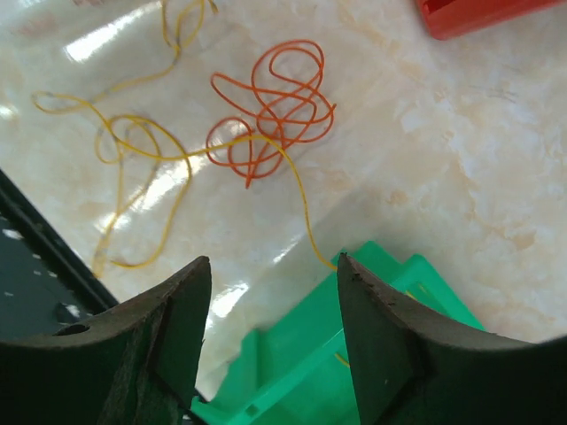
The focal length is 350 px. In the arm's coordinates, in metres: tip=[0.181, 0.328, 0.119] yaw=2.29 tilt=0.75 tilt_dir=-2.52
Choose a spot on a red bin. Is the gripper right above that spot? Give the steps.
Red bin: at (449, 18)
Where the gripper would land: (264, 225)
Error right in the picture ≈ 0.101 m
Error up in the picture ≈ 0.124 m
Picture right, in the arm's axes = (cos(yaw), sin(yaw)) = (cos(2.29), sin(2.29)) = (-0.659, 0.752)
Picture up, in the arm's axes = (-sin(yaw), cos(yaw)) = (-0.752, -0.659)
Move = error right × picture right + error up × picture up = 0.101 × (-0.659, 0.752) + 0.124 × (-0.752, -0.659) = (-0.160, -0.006) m
Goal = tip + move = (0.181, 0.328) + (-0.160, -0.006) = (0.021, 0.322) m
Distance to move = √((-0.160)² + (-0.006)²) = 0.160 m
Lined up (within 0.02 m)? 0.160 ≥ 0.02, so no
